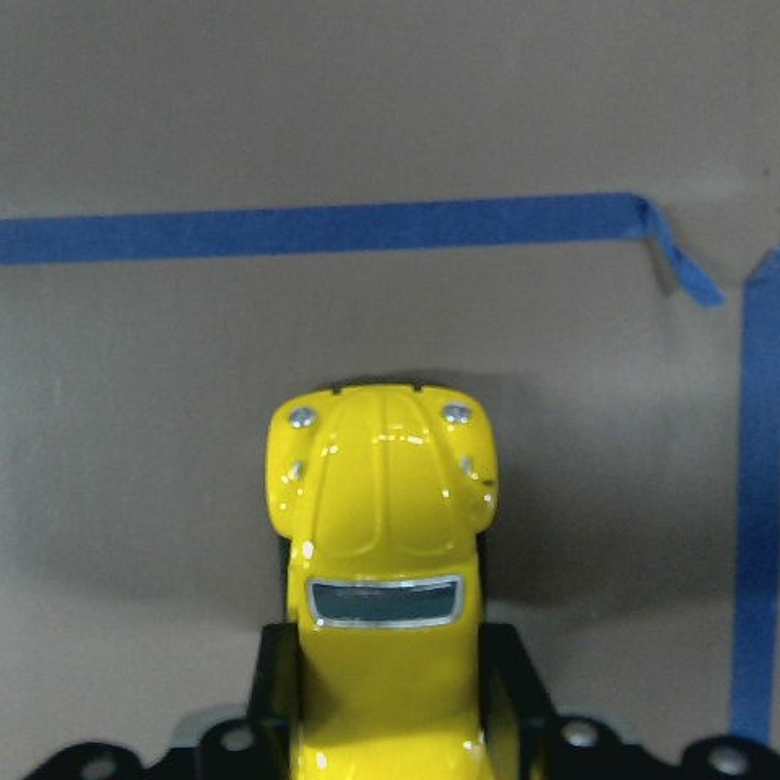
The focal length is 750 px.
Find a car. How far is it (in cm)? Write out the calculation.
Location: (382, 478)
Edge pixels: (286, 581), (480, 581)
Size in the image = 480 − 286 = 194 px
Real size ≈ 3.9 cm
Distance from the camera = focal length × real size ÷ size in the image = 750 × 3.9 ÷ 194 = 15.1 cm
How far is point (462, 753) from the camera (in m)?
0.15
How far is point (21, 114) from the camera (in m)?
0.17
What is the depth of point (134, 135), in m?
0.17
